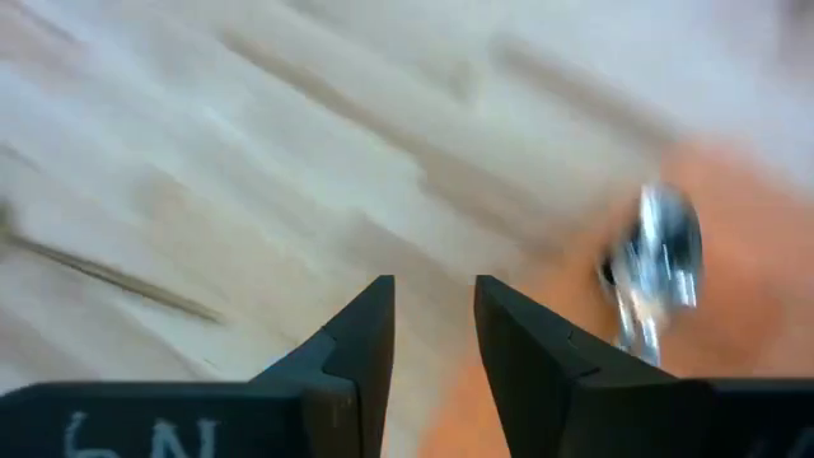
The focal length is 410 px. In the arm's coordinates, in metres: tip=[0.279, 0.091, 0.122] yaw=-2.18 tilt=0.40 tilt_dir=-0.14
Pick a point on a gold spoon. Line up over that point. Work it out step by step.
Gold spoon: pixel (103, 272)
Spot straight below the gripper: (464, 257)
Error right in the image ~ -0.227 m
Error up in the image ~ -0.013 m
Image right, in the arm's axes = (cos(yaw), sin(yaw)) = (cos(-2.18), sin(-2.18)) = (-0.572, -0.820)
Image up, in the arm's axes = (-sin(yaw), cos(yaw)) = (0.820, -0.572)
Move = error right * image right + error up * image up = -0.227 * (-0.572, -0.820) + (-0.013) * (0.820, -0.572) = (0.119, 0.194) m
Goal = tip + move = (0.279, 0.091) + (0.119, 0.194) = (0.398, 0.285) m
Length of the move = sqrt(0.119**2 + 0.194**2) = 0.228 m
Lined up already (within 0.02 m)? 0.228 >= 0.02, so no
